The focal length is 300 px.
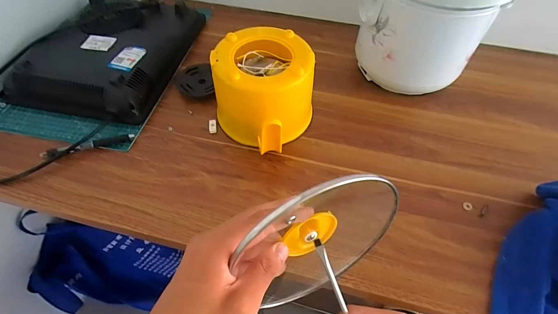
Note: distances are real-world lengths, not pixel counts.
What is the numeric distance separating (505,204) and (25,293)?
1064 millimetres

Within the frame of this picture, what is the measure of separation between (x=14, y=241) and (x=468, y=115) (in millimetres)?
1007

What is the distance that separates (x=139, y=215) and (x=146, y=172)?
0.072 meters

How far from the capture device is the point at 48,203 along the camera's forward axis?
432 mm

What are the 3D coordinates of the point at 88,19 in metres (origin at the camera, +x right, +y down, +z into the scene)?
(-0.396, -0.284, 0.616)

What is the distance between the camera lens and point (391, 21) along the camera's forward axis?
480 millimetres

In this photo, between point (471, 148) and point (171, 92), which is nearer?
point (471, 148)

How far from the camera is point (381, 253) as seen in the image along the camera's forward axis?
1.289 ft

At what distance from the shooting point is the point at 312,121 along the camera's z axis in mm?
532

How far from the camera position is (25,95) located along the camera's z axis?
0.551 m

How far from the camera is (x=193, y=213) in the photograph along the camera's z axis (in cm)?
42.6

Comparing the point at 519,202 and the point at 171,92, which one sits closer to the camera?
the point at 519,202

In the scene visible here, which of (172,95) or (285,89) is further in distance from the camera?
(172,95)

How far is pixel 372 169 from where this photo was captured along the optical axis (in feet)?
1.568

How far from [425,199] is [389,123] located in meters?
0.153

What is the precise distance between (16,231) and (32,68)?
398 mm

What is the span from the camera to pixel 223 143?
502 millimetres

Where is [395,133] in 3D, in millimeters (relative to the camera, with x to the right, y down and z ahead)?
(204, -41, 519)

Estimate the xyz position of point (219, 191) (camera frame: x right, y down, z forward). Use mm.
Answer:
(-89, 52, 444)

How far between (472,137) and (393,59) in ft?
0.633

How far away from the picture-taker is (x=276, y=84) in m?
0.416

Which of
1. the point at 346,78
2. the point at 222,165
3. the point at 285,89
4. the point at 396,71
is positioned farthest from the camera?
the point at 346,78

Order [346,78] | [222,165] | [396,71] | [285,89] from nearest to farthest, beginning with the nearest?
[285,89] < [222,165] < [396,71] < [346,78]
